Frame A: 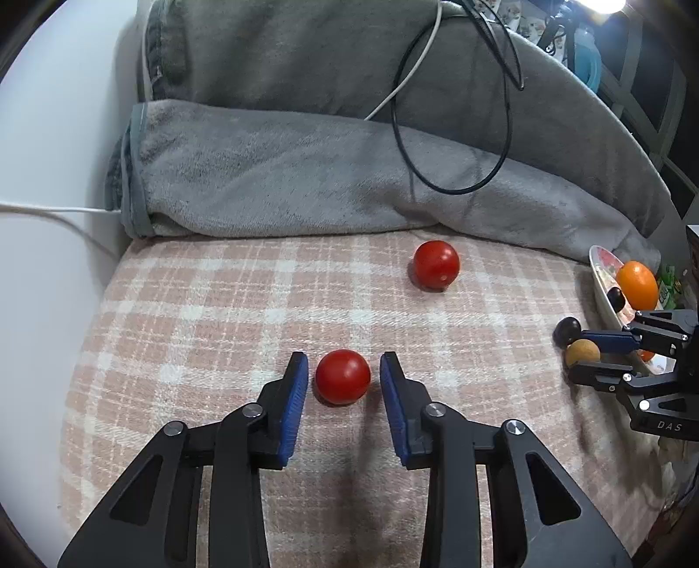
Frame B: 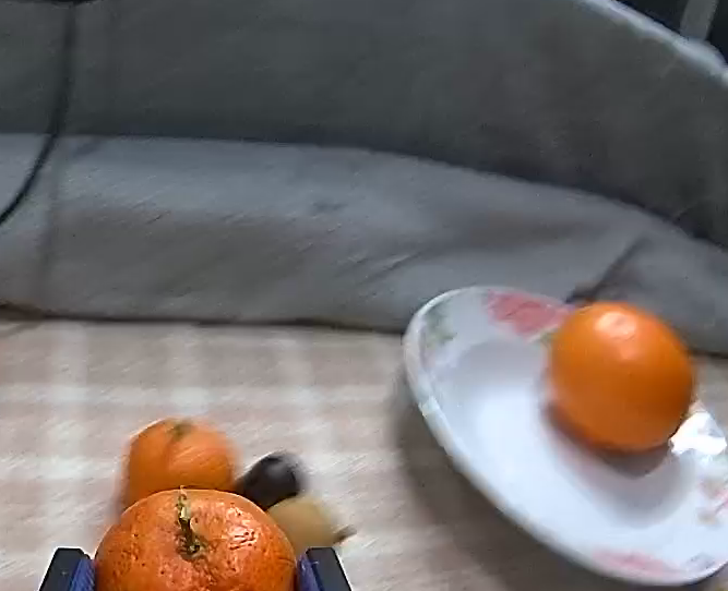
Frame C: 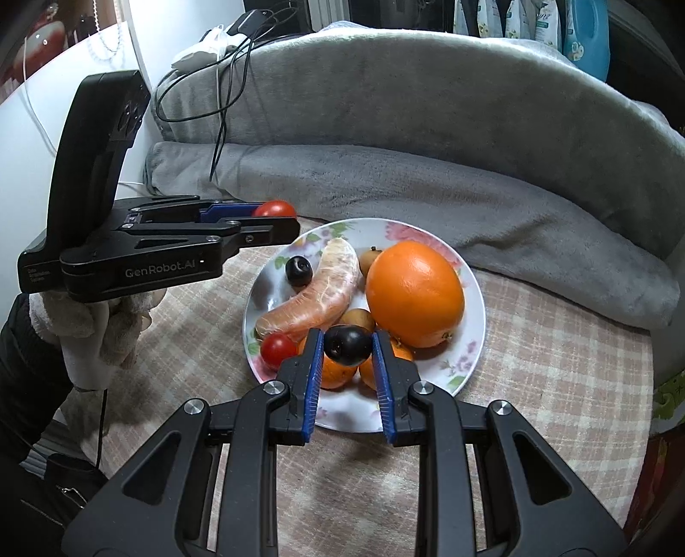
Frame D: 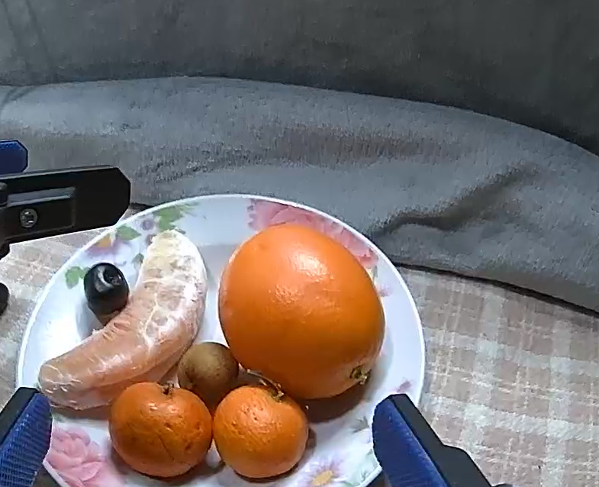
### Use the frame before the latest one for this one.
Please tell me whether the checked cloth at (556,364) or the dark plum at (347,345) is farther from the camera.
checked cloth

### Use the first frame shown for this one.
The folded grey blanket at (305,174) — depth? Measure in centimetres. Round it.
17

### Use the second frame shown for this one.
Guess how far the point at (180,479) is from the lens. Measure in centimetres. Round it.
19

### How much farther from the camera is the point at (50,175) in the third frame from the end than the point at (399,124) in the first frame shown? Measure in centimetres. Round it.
6

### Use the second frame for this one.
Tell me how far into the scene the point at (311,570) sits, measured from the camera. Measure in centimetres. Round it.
11

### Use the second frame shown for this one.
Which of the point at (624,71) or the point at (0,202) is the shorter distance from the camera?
point at (0,202)

